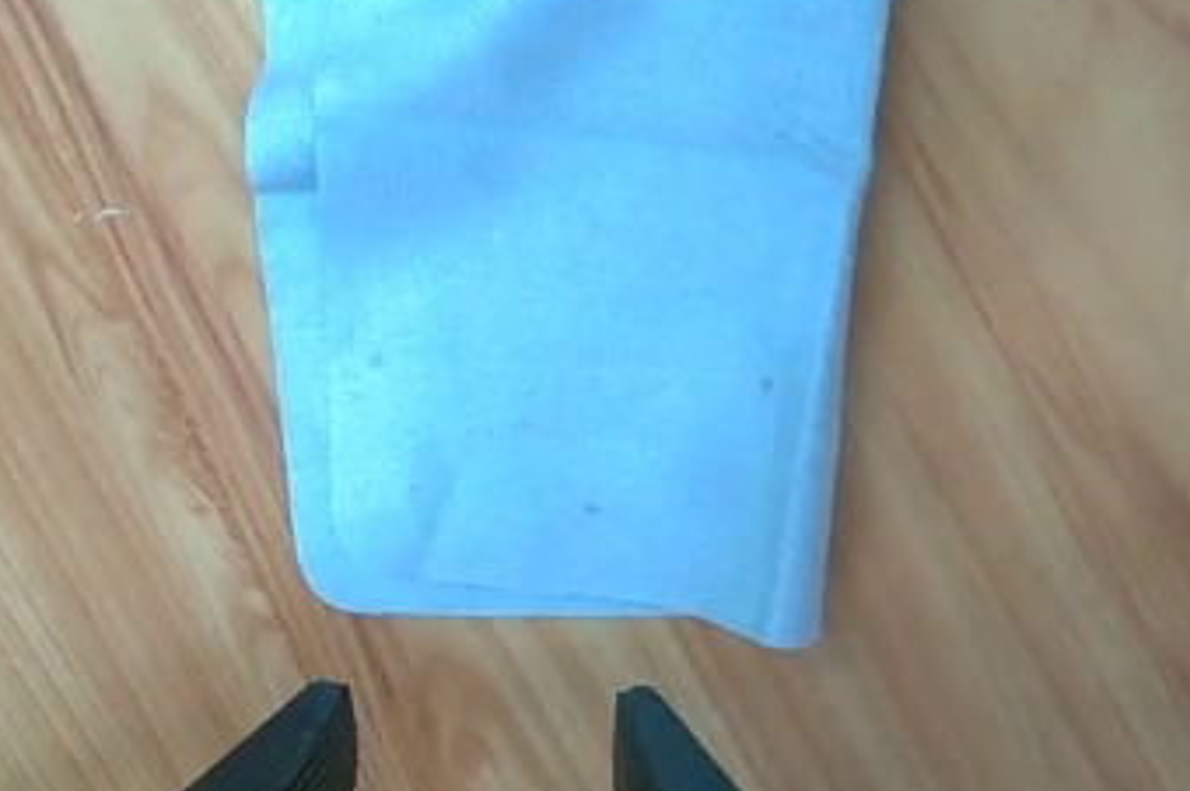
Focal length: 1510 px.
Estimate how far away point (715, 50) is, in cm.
16.3
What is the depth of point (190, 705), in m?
0.200
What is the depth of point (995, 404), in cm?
17.1
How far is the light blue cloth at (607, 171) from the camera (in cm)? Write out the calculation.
Physical size ≈ 6.9 cm
Opposite edges: (253, 171), (866, 171)
Size in pixels = 866 - 253 = 613 px
Distance = focal length · physical size / size in pixels = 1510 · 6.9 / 613 = 17.0 cm
